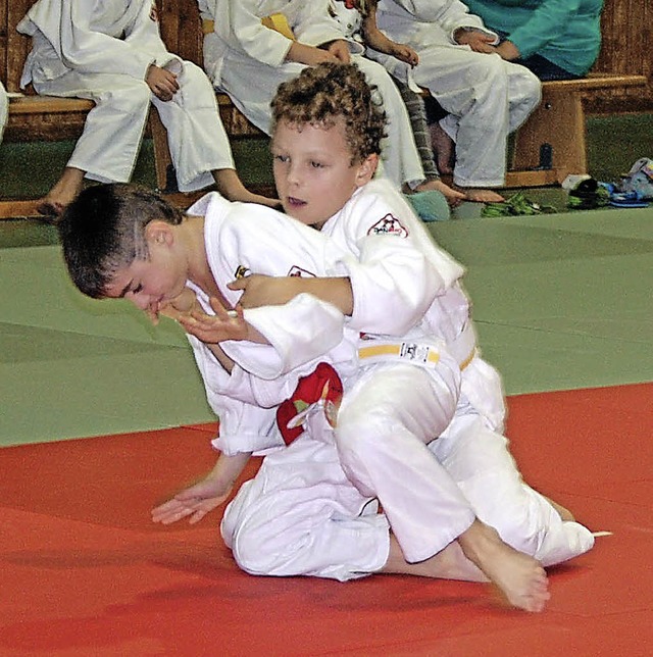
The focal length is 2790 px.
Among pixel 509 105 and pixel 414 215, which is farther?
pixel 509 105

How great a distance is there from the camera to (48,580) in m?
4.49

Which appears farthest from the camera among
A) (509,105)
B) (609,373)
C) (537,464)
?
(509,105)

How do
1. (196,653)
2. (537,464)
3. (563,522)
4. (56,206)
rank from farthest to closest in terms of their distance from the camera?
(56,206) → (537,464) → (563,522) → (196,653)

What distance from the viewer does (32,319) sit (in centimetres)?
887

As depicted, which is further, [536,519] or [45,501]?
[45,501]

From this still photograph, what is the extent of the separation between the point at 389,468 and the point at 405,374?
0.28 m

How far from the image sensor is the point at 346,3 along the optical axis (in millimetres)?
13766

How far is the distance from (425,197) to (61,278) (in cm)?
305

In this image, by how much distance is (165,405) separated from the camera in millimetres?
6883

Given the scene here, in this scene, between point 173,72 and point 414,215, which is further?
point 173,72

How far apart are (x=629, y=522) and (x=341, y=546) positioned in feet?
2.10

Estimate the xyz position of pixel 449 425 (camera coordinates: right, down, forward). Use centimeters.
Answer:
(21, 17, 485)

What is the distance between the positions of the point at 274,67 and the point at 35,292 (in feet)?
11.9

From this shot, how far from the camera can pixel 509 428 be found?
6.33 meters

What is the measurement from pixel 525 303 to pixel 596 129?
35.2 feet

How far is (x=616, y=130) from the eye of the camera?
19.9m

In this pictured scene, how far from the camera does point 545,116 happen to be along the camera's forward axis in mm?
15375

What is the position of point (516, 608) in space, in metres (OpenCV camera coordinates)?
(0.29, 0.42, 4.19)

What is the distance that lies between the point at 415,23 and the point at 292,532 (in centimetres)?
1034

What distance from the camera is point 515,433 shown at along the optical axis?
625 centimetres

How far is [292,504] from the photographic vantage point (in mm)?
4703

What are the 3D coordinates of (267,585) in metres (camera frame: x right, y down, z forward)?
(-0.10, 0.42, 4.52)
